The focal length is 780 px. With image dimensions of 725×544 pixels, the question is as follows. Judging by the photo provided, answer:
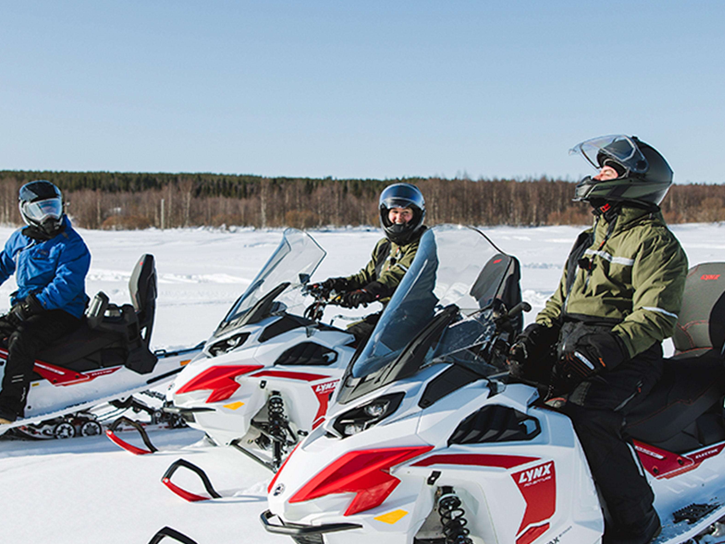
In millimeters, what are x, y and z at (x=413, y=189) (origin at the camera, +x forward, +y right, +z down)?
(5322, 346, -564)

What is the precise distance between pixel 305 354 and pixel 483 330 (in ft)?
7.16

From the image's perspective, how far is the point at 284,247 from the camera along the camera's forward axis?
4.95 metres

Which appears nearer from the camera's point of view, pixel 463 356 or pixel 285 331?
pixel 463 356

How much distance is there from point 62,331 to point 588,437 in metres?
3.80

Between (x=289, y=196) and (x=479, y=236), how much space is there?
4556 centimetres

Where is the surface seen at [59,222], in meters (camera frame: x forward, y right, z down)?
(5.37, -2.11, -0.34)

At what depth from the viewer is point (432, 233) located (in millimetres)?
2785

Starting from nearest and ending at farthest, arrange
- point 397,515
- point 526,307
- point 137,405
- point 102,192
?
1. point 397,515
2. point 526,307
3. point 137,405
4. point 102,192

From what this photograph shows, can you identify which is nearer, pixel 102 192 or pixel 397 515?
pixel 397 515

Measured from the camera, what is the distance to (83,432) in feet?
17.4

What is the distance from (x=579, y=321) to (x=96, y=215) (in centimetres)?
3543

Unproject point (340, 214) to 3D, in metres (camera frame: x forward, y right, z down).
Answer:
(43.30, -1.25, -3.16)

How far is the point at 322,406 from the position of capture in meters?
4.62

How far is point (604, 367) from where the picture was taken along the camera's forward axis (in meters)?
2.71

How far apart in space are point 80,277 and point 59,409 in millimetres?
913

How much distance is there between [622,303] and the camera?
9.98ft

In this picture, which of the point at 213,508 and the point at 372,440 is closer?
the point at 372,440

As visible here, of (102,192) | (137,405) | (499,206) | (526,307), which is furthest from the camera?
(102,192)

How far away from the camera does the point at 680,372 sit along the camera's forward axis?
3.23 metres

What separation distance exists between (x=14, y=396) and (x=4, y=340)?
1.33 ft

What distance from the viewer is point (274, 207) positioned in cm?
4539

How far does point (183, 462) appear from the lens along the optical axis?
3.79 metres
